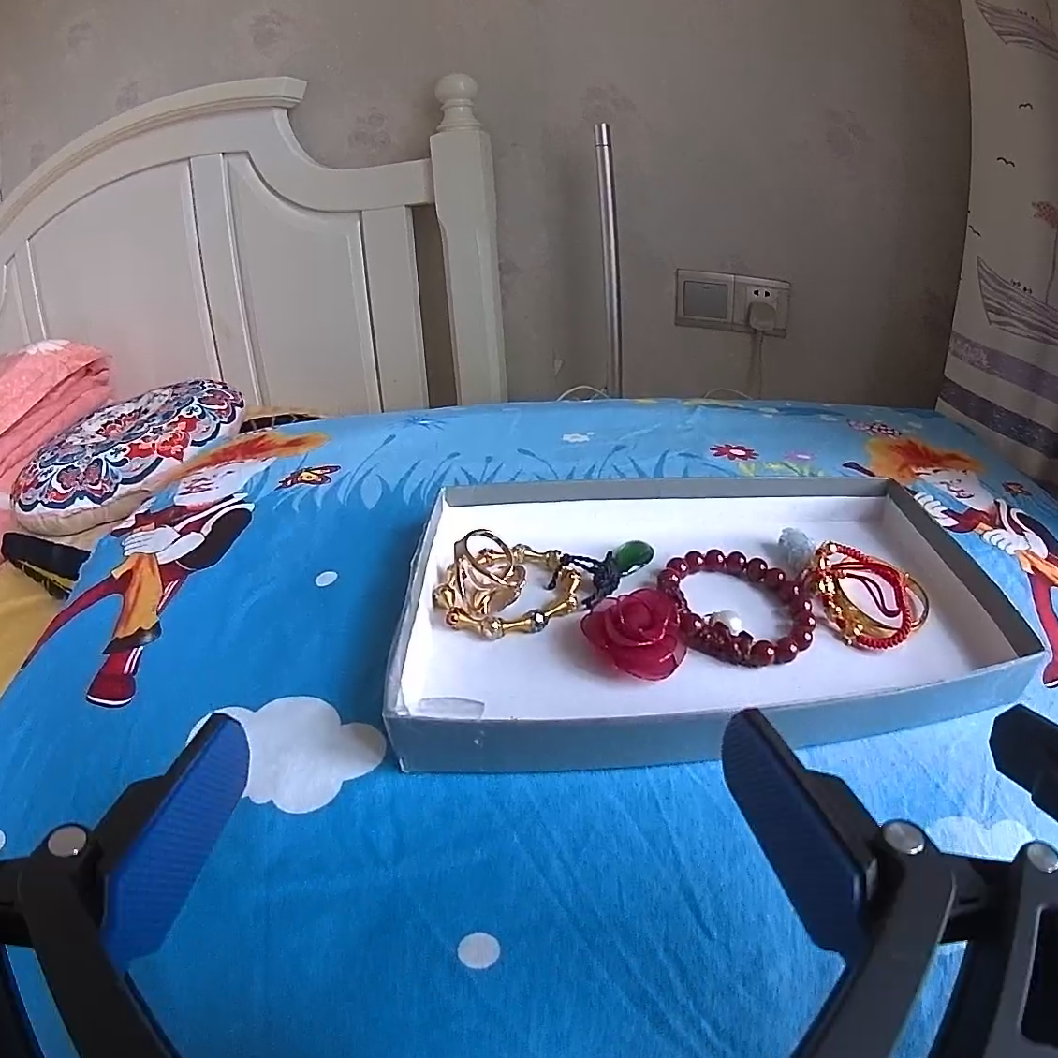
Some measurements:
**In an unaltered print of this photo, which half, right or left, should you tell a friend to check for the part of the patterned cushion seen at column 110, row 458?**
Left.

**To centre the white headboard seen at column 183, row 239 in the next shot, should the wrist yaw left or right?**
Left.

